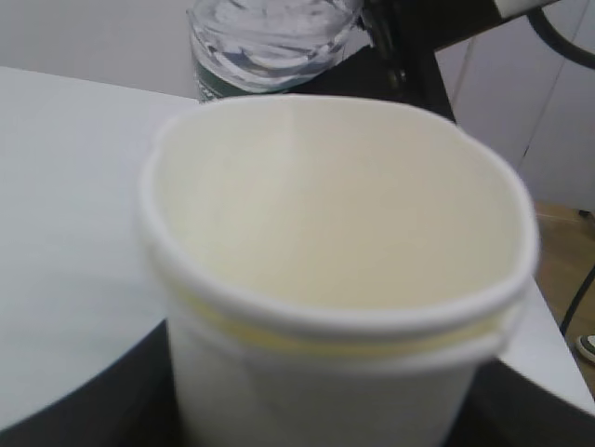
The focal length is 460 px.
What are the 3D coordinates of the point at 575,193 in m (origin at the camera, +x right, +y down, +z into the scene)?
(1.165, -0.063, 1.940)

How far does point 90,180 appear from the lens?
34.4cm

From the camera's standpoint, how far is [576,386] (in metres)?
0.23

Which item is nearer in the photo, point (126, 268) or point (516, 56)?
point (126, 268)

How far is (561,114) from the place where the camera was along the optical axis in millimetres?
1758

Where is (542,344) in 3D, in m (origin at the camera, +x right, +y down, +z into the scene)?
(0.133, 0.074, 0.251)

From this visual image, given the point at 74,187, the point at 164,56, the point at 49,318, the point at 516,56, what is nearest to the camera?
the point at 49,318

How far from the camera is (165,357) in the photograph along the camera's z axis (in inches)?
3.08

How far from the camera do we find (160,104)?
0.50m

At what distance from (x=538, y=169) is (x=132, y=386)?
2.09 m

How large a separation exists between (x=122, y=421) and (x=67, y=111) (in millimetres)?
450

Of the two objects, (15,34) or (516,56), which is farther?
(516,56)

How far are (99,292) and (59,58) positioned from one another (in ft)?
1.89

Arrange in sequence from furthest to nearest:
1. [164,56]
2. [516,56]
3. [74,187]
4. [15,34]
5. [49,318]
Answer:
[516,56]
[164,56]
[15,34]
[74,187]
[49,318]

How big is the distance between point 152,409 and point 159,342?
15 millimetres

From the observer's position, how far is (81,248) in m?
0.27

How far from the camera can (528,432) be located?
0.06 m

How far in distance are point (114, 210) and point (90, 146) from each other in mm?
108

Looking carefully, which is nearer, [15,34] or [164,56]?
[15,34]

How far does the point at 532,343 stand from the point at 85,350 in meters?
0.23

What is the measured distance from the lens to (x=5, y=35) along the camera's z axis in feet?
1.94

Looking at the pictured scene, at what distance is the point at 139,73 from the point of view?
0.85m

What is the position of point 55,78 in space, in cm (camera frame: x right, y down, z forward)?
(-27.2, -14.5, 51.8)
